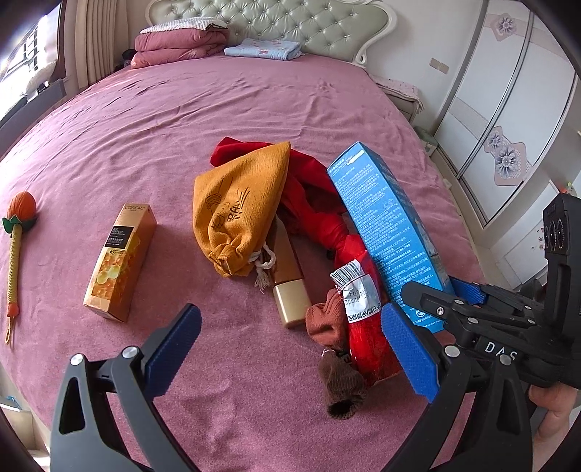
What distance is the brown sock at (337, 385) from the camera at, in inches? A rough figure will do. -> 5 inches
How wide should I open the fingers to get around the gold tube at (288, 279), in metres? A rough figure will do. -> 0.03 metres
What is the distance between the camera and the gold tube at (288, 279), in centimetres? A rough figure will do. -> 19 centimetres
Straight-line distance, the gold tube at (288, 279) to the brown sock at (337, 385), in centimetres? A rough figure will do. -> 10 centimetres
